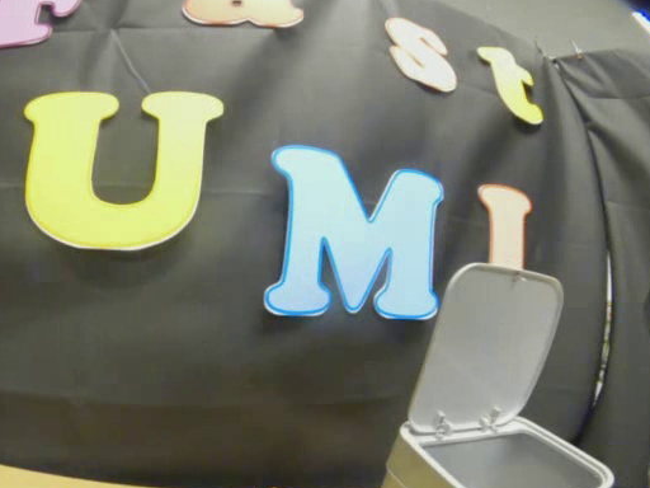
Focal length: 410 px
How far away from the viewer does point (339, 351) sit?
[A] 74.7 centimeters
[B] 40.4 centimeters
A

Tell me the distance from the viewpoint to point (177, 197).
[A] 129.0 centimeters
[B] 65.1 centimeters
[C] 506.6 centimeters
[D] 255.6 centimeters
B

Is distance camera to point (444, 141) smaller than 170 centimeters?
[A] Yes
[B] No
A

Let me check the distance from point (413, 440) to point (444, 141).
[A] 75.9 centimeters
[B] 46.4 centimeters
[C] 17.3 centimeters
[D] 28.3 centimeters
A

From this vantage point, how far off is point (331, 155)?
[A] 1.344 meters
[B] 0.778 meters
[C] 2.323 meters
B

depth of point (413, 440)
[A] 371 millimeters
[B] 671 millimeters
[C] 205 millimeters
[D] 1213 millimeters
A

